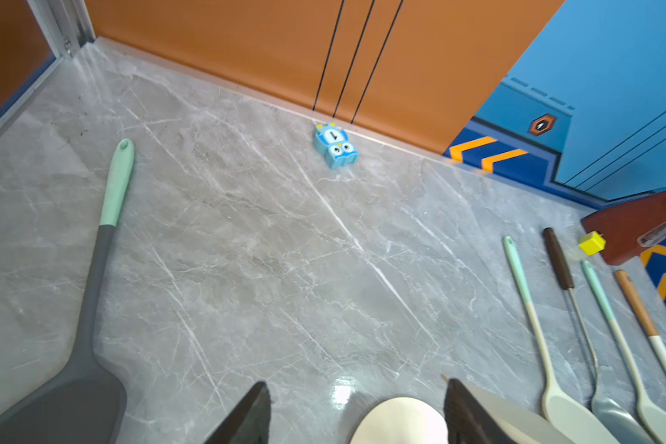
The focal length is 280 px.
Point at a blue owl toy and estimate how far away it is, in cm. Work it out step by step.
Pixel: (330, 140)
Edge pixels: (321, 124), (346, 164)
Span in pixels = √((346 − 321)² + (164 − 124)²) = 47 px
Physical span ≈ 7.2 cm
Depth = focal length × physical span / span in pixels = 280 × 7.2 / 47 = 42.9 cm
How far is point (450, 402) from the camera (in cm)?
9.2
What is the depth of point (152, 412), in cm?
22.9
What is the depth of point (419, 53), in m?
0.42
